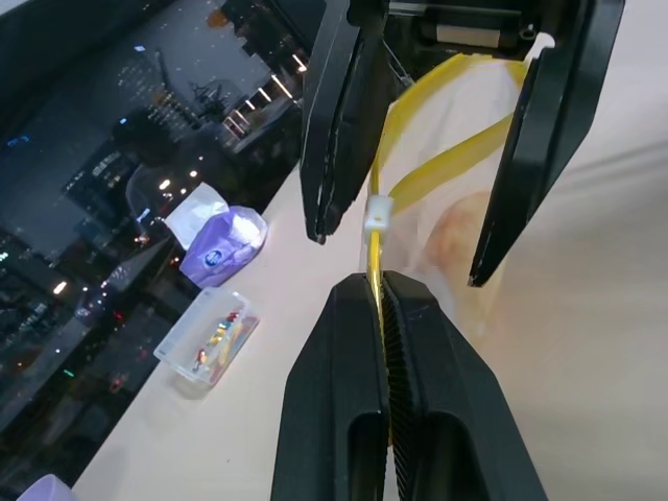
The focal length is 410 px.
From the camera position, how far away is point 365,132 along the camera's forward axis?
0.381ft

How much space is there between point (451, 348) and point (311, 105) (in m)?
0.070

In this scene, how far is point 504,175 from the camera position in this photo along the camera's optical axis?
3.85 inches

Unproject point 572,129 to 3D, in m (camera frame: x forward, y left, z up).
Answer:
(0.097, -0.054, 0.029)

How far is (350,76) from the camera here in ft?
0.347

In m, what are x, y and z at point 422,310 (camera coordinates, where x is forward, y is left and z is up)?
(0.076, -0.015, -0.010)

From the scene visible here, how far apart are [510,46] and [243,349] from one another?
14.92 inches

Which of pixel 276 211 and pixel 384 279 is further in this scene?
pixel 276 211

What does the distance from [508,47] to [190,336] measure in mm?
501

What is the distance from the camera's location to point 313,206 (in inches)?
4.35

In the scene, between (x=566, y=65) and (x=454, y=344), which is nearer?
(x=454, y=344)

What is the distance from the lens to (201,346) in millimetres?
487

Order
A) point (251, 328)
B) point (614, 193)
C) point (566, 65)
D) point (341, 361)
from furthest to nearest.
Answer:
point (251, 328) → point (614, 193) → point (566, 65) → point (341, 361)

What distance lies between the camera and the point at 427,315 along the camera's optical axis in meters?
0.074

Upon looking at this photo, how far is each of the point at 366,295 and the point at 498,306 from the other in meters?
0.183

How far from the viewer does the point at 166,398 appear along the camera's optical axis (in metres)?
0.480

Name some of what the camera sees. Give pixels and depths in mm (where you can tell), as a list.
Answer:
- orange snack [456,235]
- clear plastic bag [450,179]
- white slider [378,211]: 97 mm

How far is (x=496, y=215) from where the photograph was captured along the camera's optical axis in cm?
9.9
